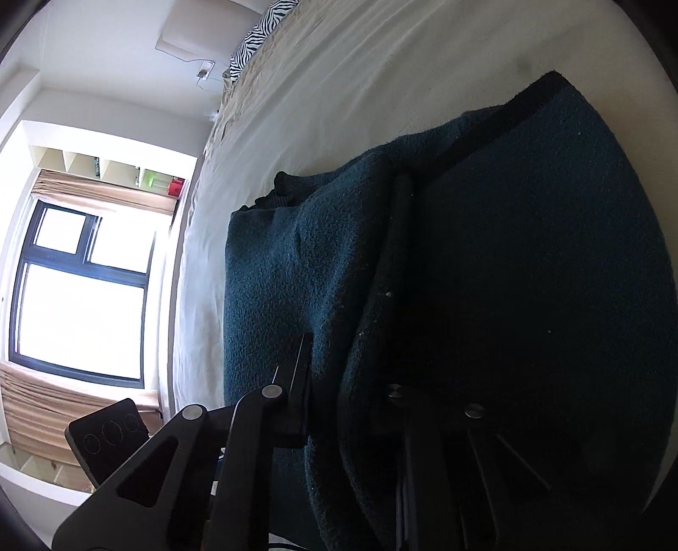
(1) What is the depth value of the spot at (434, 372) (inches)? Answer in JSON.
Solution: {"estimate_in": 3.9}
(2) Let me know the depth of the spot at (193, 313). Report lengths in inches. Answer in JSON.
Solution: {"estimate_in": 18.1}
(3) Please tell me the depth of the spot at (434, 299) as seen from the camera. Report lengths in inches. Answer in JSON.
Solution: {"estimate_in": 4.3}
(4) Depth estimate for the spot at (549, 240), please. Report lengths in inches. Answer in JSON.
Solution: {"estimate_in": 2.9}
(5) The spot at (296, 175): more than 21 inches from the lens or not? Answer in JSON.
Solution: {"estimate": false}
(6) For this image, determine the depth of the spot at (526, 319). Report lengths in inches. Answer in JSON.
Solution: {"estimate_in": 3.1}
(7) Find the depth of the spot at (476, 349). Report lengths in inches. Answer in JSON.
Solution: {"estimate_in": 3.6}
